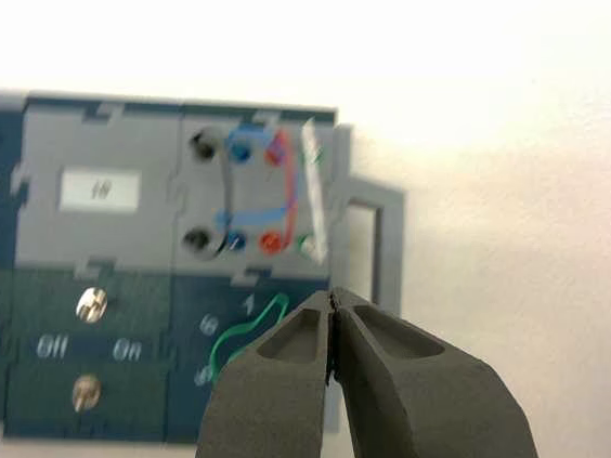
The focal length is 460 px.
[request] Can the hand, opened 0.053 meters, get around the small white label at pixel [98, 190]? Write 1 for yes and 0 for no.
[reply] 1
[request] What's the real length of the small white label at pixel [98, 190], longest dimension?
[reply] It comes to about 0.049 meters.
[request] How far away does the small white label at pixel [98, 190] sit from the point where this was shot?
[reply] The small white label at pixel [98, 190] sits about 0.296 meters away.
